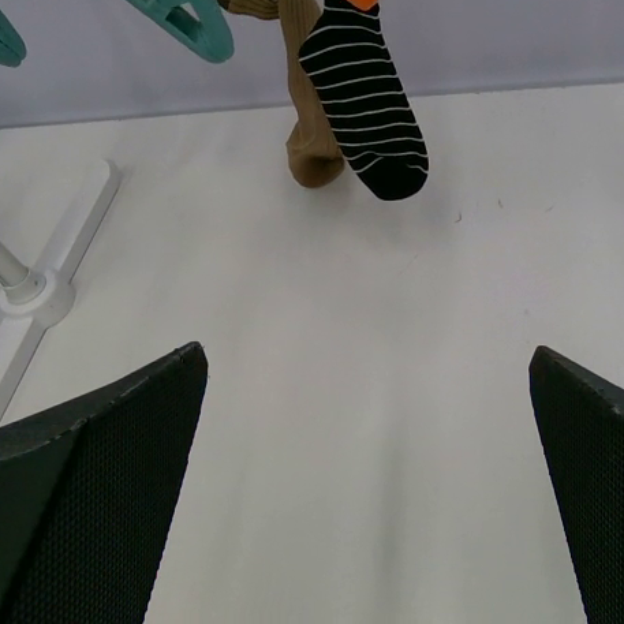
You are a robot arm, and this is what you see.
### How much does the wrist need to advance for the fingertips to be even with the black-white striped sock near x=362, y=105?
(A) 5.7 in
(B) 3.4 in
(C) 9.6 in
C

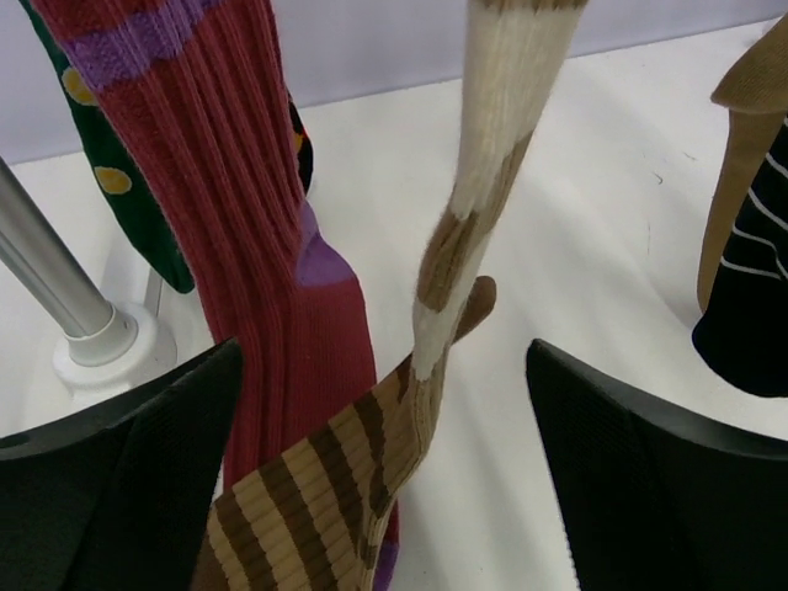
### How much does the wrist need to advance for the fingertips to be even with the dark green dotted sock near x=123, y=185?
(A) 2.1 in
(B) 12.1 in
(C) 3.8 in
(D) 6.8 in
C

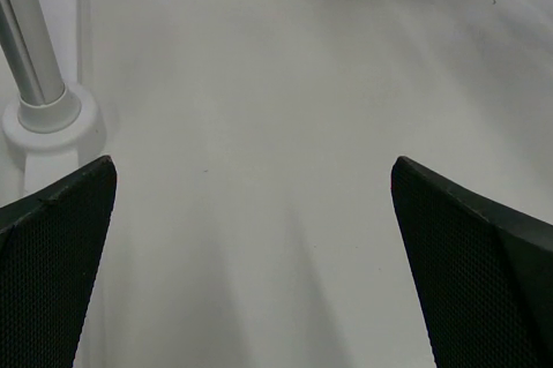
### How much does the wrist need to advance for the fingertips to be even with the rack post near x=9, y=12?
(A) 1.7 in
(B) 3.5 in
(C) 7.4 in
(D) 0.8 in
B

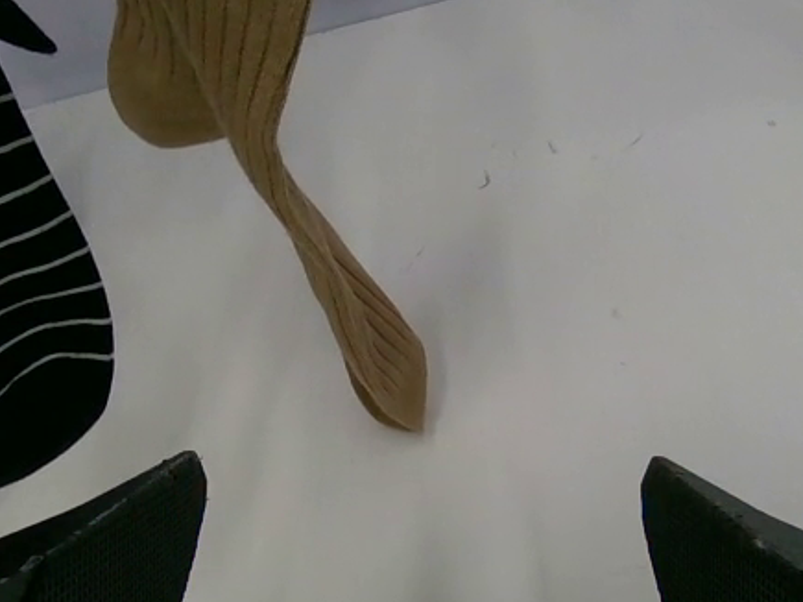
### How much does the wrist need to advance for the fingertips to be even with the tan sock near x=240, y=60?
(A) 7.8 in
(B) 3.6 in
B

